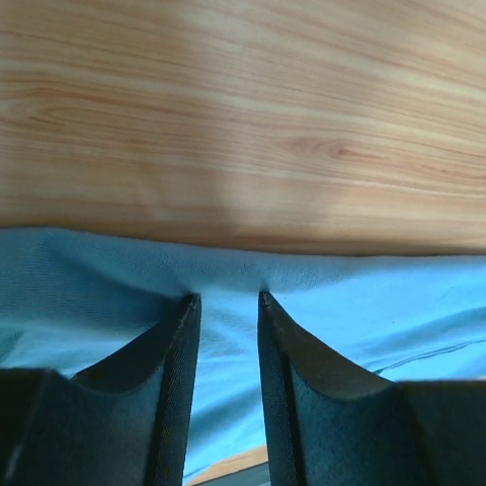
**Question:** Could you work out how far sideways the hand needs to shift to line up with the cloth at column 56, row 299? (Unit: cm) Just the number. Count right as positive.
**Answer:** -4.9

